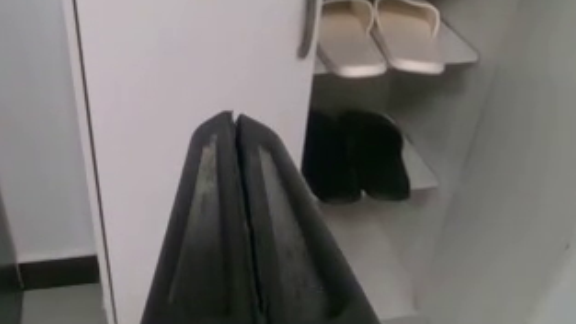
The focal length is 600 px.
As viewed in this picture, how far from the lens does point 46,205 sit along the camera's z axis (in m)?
1.014

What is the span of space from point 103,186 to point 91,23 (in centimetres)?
20.2

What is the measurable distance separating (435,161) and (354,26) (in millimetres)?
243

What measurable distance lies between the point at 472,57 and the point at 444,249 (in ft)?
0.921

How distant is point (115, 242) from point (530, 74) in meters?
0.517

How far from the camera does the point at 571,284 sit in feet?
4.065

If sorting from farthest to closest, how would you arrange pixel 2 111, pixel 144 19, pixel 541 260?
pixel 2 111 → pixel 541 260 → pixel 144 19

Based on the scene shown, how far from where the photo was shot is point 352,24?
2.623 ft

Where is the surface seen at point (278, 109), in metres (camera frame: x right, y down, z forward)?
(-0.012, -0.059, 0.683)

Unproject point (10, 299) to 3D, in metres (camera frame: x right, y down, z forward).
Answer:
(-0.474, 0.236, 0.975)

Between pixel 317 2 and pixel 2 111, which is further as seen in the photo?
pixel 2 111

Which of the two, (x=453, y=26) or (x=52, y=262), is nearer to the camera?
(x=453, y=26)

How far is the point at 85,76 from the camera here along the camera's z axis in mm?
587

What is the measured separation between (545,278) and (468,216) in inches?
6.09

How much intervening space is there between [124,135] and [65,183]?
40.9cm

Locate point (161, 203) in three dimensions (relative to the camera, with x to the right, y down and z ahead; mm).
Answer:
(-154, 50, 719)

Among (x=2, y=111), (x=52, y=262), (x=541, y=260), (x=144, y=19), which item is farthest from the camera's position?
(x=52, y=262)

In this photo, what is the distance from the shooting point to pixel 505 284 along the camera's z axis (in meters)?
0.786

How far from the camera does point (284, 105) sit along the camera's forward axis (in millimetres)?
682

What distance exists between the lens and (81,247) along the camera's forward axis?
1.092 meters

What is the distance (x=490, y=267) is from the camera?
2.666 feet

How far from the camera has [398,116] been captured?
1.006 metres
